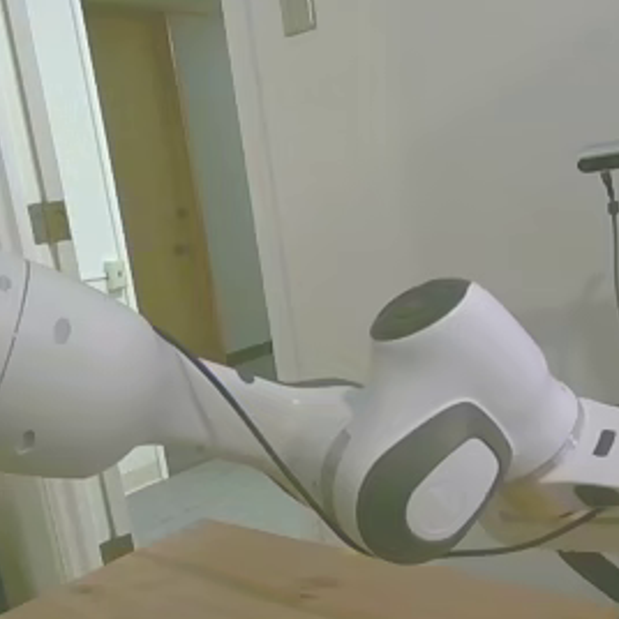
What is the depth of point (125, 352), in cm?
44.9
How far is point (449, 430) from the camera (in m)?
0.536
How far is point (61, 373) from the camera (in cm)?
42.6
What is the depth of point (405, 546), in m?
0.545
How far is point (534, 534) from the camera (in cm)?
70.1
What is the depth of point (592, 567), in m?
0.719
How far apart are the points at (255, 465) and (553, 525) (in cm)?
22.7
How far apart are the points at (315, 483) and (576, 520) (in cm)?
20.0
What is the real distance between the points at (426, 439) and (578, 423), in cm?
12.3
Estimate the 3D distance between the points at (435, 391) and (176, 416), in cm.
16.4
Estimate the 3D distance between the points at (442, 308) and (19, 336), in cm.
24.4
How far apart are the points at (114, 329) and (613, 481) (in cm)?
32.1
